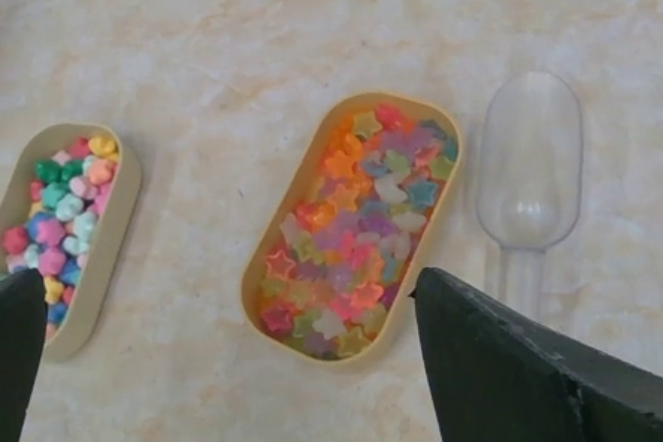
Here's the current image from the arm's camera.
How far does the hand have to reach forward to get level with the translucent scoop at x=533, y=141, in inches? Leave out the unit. 9.2
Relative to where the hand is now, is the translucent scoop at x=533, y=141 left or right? right
